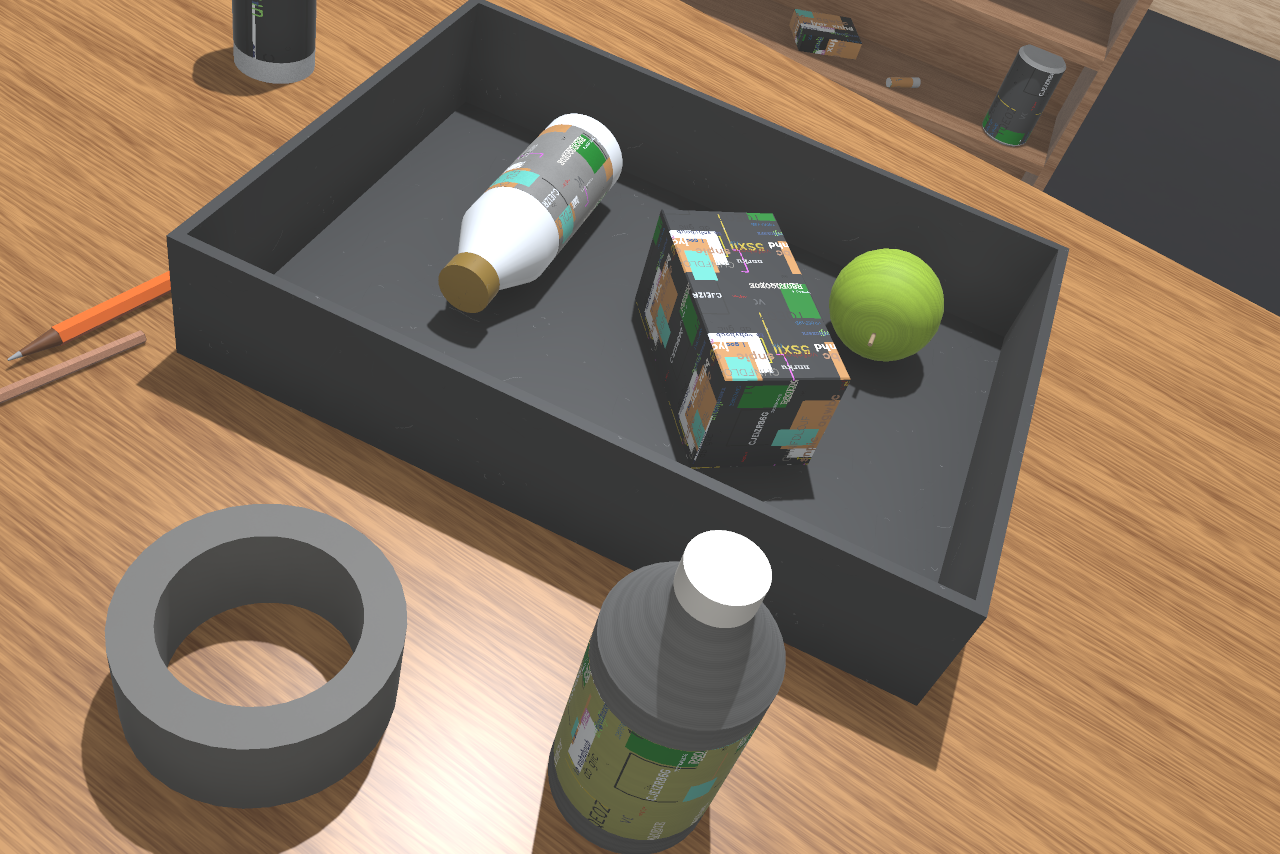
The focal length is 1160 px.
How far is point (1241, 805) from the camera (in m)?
0.544
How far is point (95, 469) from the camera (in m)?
0.527
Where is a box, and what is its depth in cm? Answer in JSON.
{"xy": [737, 340], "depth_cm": 57.8}
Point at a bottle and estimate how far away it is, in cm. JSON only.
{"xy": [531, 211], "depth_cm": 63.6}
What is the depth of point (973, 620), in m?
0.491
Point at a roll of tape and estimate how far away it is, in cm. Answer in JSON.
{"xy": [232, 577], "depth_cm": 48.0}
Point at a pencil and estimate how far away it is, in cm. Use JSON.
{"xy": [98, 315], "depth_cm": 57.7}
